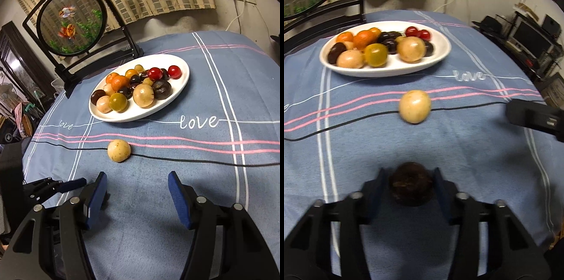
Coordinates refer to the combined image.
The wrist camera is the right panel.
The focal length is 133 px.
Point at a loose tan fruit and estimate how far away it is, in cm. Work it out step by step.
Position in the image: (415, 107)
Edge pixels: (414, 90), (414, 124)
Size in the image = 124 - 90 = 34 px
Physical size ≈ 3.8 cm
Depth = focal length × physical size / size in the image = 133 × 3.8 / 34 = 14.9 cm
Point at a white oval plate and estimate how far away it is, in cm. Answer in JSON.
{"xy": [430, 62], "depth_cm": 16.2}
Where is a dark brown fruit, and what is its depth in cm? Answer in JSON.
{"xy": [411, 184], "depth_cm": 10.8}
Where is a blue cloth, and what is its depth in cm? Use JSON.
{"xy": [463, 146], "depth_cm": 15.0}
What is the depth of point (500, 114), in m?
0.175
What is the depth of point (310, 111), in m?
0.153
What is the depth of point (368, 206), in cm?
7.1
